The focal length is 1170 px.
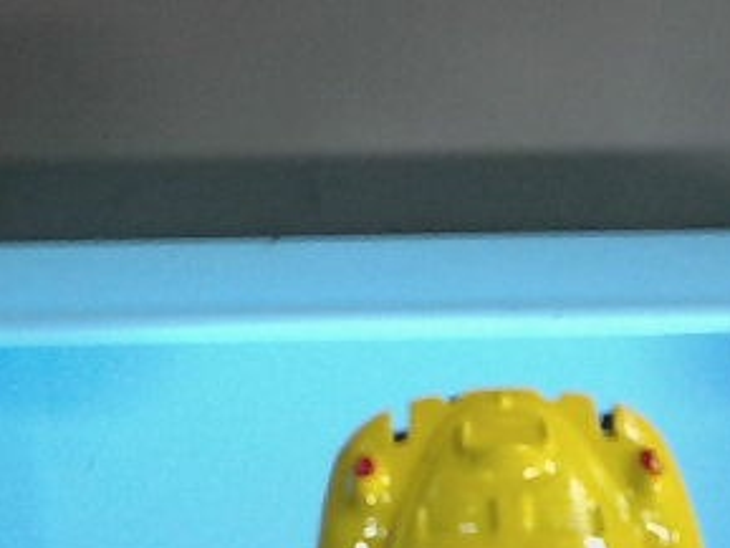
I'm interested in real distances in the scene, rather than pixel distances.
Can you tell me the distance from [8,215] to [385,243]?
0.367ft

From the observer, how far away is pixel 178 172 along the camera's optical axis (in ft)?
1.126

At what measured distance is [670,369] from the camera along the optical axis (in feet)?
1.155

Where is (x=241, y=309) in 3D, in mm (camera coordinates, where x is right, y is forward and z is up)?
(-27, 258, -8)

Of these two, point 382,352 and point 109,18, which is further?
point 382,352

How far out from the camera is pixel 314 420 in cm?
36.0

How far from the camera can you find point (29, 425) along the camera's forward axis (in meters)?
0.363

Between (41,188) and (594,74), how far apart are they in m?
0.165

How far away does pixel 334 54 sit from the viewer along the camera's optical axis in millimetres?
332

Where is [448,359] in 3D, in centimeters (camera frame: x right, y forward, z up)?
(2.5, 35.3, -2.5)

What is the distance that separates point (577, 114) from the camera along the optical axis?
0.335 metres

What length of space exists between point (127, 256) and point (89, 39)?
6.4cm

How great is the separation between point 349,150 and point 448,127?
0.097 feet

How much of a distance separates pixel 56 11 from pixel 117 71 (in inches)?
0.95

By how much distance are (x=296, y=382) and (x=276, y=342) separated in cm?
1.4

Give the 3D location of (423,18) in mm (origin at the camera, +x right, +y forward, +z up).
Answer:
(17, 329, 73)

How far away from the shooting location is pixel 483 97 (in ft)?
1.096

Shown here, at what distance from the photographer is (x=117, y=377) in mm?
358

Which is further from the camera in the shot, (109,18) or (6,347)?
(6,347)

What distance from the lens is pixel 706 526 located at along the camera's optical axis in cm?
36.5
